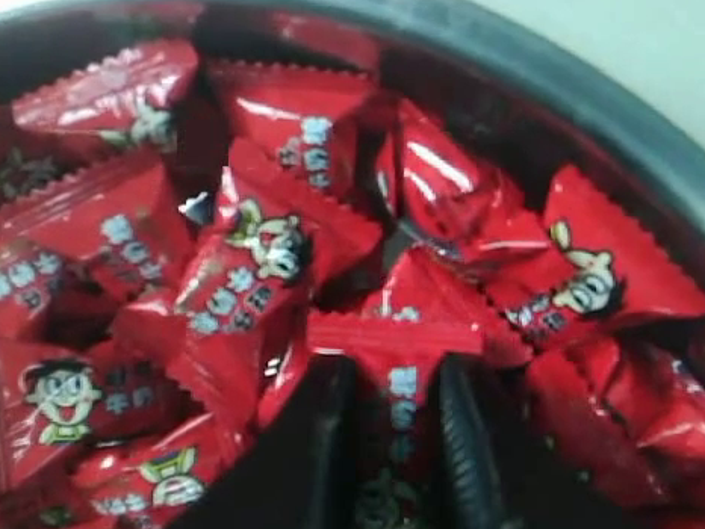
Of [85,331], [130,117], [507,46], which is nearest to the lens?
[507,46]

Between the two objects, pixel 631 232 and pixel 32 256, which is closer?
pixel 631 232

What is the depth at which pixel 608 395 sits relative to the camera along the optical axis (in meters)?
0.123

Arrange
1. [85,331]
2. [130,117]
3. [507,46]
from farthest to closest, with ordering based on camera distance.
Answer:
[85,331]
[130,117]
[507,46]

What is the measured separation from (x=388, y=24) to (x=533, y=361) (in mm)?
60

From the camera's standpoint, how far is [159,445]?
14.0 centimetres

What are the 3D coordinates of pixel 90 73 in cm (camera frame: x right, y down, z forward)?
(-4.3, -3.1, 12.3)

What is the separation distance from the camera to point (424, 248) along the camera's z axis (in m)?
0.128

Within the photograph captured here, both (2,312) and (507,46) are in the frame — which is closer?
(507,46)

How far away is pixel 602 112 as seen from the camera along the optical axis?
100 mm

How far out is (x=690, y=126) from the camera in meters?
0.132

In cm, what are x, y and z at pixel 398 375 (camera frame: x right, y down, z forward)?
(0.7, 1.5, 10.5)

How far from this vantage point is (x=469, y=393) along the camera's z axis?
102 mm

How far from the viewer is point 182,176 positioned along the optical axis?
0.132m

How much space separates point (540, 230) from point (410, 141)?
1.01 inches

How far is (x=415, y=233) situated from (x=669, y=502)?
6.1cm

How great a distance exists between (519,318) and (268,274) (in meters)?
0.044

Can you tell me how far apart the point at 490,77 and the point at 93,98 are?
0.213ft

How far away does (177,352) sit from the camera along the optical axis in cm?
13.5

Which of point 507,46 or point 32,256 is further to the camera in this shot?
point 32,256

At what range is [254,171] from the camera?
0.416ft

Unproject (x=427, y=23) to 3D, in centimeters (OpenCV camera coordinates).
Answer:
(1.1, -3.4, 10.3)

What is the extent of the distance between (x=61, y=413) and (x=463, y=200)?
0.268ft
